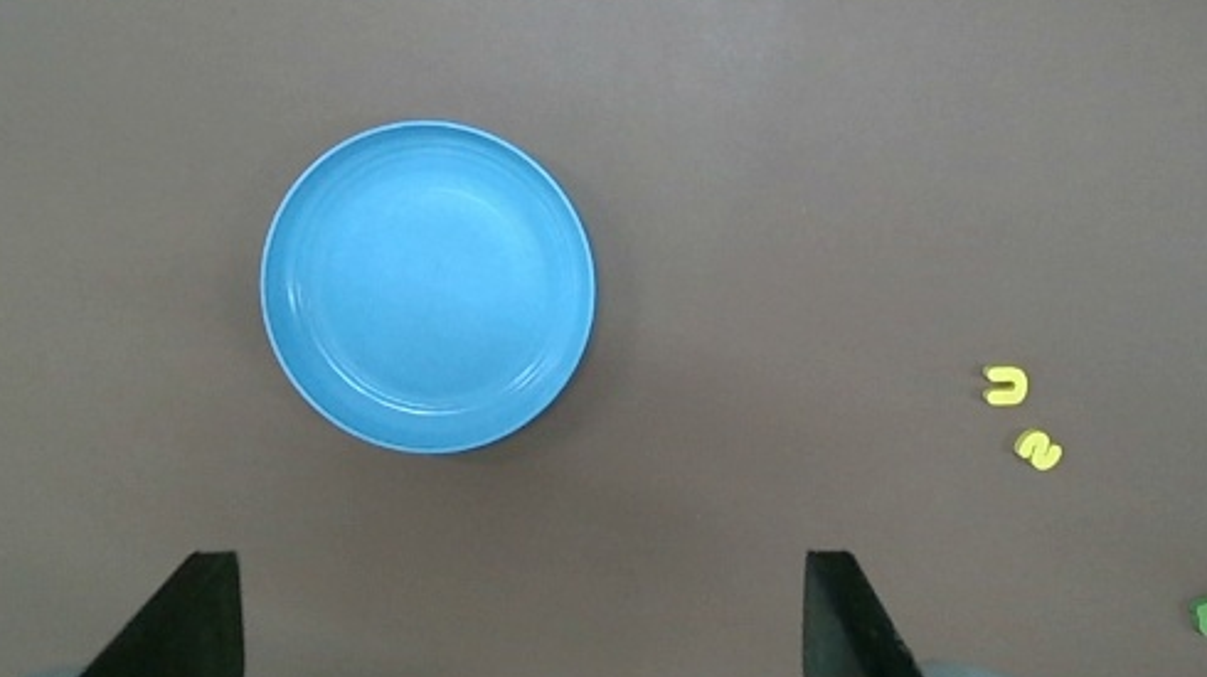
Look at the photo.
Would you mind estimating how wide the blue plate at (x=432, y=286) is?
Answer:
7.8 inches.
